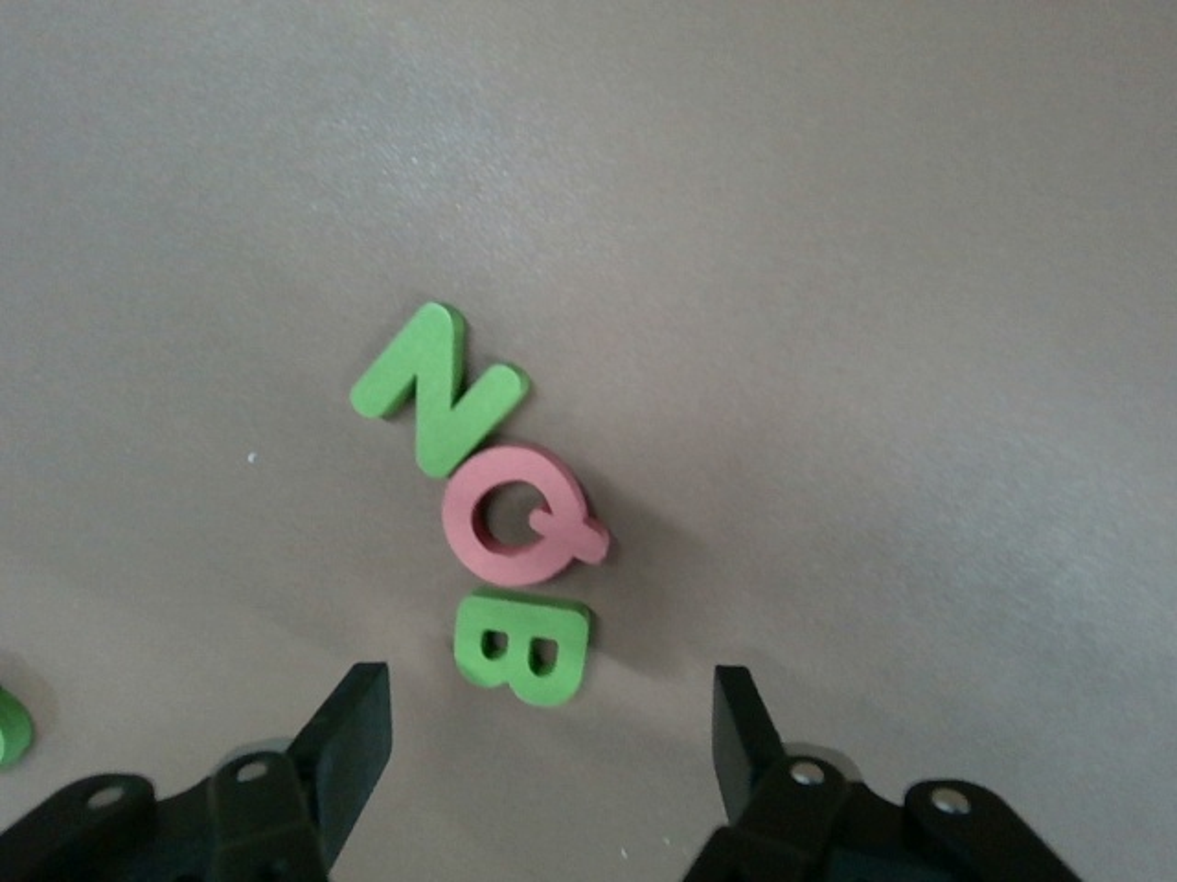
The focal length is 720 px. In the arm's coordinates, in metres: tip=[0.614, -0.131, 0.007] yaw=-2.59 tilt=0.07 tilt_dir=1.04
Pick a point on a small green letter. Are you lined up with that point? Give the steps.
Small green letter: at (501, 625)
Going straight down, the gripper lands at: (552, 707)
Offset right in the picture ~ -0.011 m
Offset up in the picture ~ 0.020 m
Picture right, in the arm's axes = (cos(yaw), sin(yaw)) = (cos(-2.59), sin(-2.59)) = (-0.852, -0.524)
Picture up, in the arm's axes = (-sin(yaw), cos(yaw)) = (0.524, -0.852)
Move = offset right * picture right + offset up * picture up = -0.011 * (-0.852, -0.524) + 0.020 * (0.524, -0.852) = (0.020, -0.011) m
New position = tip + move = (0.614, -0.131) + (0.020, -0.011) = (0.634, -0.142) m
Distance to move = sqrt(0.020**2 + (-0.011)**2) = 0.023 m
Lined up (within 0.02 m)? 0.023 >= 0.02, so no
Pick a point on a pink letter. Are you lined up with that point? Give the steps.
Pink letter: at (571, 533)
Going straight down, the gripper lands at: (552, 707)
Offset right in the picture ~ 0.006 m
Offset up in the picture ~ 0.042 m
Picture right, in the arm's axes = (cos(yaw), sin(yaw)) = (cos(-2.59), sin(-2.59)) = (-0.852, -0.524)
Picture up, in the arm's axes = (-sin(yaw), cos(yaw)) = (0.524, -0.852)
Move = offset right * picture right + offset up * picture up = 0.006 * (-0.852, -0.524) + 0.042 * (0.524, -0.852) = (0.017, -0.039) m
New position = tip + move = (0.614, -0.131) + (0.017, -0.039) = (0.631, -0.170) m
Distance to move = sqrt(0.017**2 + (-0.039)**2) = 0.043 m
Lined up (within 0.02 m)? 0.043 >= 0.02, so no
